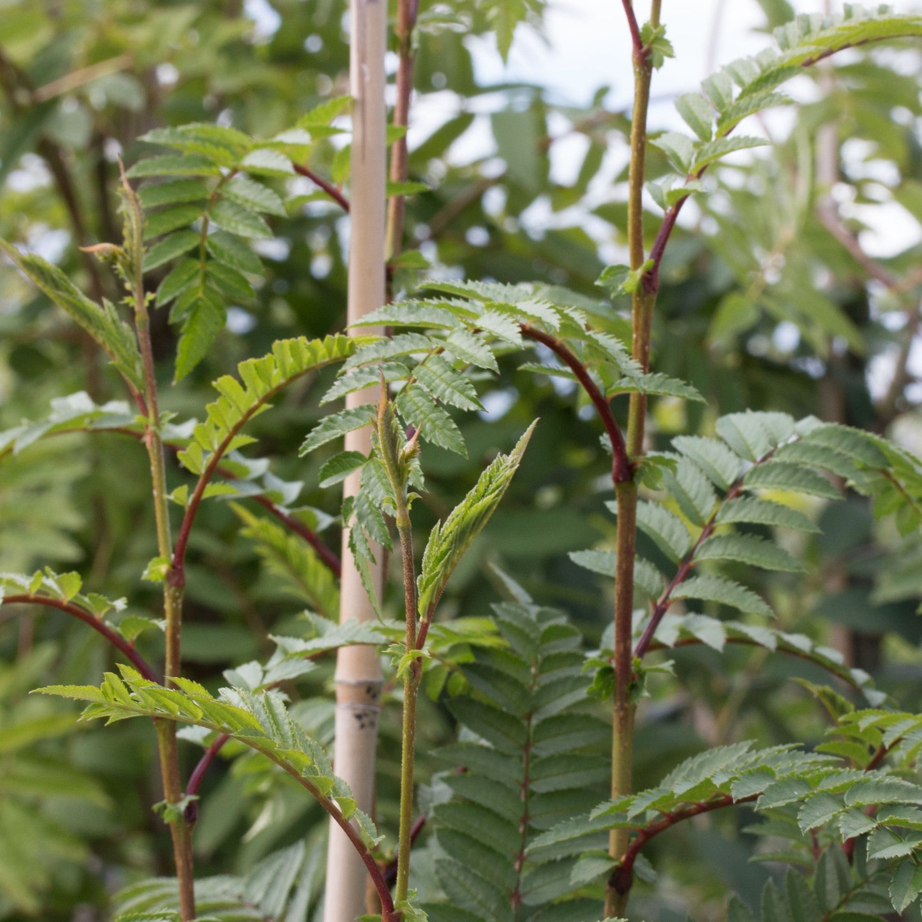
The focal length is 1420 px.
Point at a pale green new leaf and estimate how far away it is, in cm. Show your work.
Position in the image: (466, 526)
Edges: (420, 614), (536, 420)
Span in the image = √((536 − 420)² + (614 − 420)²) = 226 px
Real span ≈ 7.9 cm
Distance = focal length × real span / span in the image = 1420 × 7.9 / 226 = 49.6 cm
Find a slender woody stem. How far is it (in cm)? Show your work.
Position in the image: (408, 702)
Edges: (402, 495), (405, 899)
Span in the image = √((405 − 402)² + (899 − 495)²) = 404 px
Real span ≈ 14.2 cm
Distance = focal length × real span / span in the image = 1420 × 14.2 / 404 = 49.9 cm
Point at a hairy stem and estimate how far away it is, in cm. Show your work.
Position in the image: (170, 586)
Edges: (126, 182), (186, 917)
Span in the image = √((186 − 126)² + (917 − 182)²) = 737 px
Real span ≈ 31.0 cm
Distance = focal length × real span / span in the image = 1420 × 31.0 / 737 = 59.7 cm
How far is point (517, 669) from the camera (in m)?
0.68
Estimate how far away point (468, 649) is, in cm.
69.8
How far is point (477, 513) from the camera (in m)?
0.49
